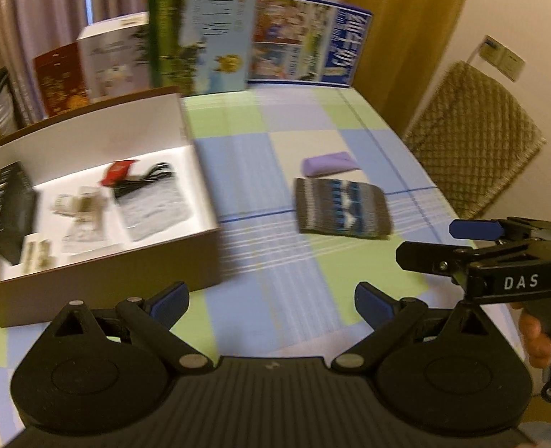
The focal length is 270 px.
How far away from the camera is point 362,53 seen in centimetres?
64.8

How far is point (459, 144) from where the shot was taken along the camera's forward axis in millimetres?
719

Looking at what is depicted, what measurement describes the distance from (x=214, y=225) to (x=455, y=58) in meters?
1.023

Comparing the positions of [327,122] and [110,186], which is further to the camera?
[327,122]

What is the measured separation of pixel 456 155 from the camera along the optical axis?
29.13 inches

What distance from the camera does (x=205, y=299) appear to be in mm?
283

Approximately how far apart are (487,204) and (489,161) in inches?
5.41

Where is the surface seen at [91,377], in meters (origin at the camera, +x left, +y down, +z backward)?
(0.043, 0.037, -0.044)

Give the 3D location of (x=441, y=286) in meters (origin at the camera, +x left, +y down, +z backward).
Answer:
(-0.247, 0.094, -0.333)

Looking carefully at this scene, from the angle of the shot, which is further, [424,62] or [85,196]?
[424,62]

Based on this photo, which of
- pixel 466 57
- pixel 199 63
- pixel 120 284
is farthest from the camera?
pixel 466 57

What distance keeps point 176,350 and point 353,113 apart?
602 millimetres

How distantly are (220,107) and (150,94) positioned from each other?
0.201 metres

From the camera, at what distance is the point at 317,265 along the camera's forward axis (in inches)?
12.98

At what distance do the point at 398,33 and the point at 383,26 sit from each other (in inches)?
2.78

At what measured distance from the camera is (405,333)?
0.233 ft

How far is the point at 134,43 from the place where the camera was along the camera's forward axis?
13.84 inches

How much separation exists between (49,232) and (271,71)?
553 mm

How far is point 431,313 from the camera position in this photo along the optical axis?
0.083 m

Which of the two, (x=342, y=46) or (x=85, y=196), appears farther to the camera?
(x=342, y=46)

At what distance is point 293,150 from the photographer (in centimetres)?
44.5

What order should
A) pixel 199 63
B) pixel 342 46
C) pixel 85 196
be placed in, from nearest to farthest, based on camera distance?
1. pixel 85 196
2. pixel 199 63
3. pixel 342 46

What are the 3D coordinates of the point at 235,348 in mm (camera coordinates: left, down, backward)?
(42, 131, -257)
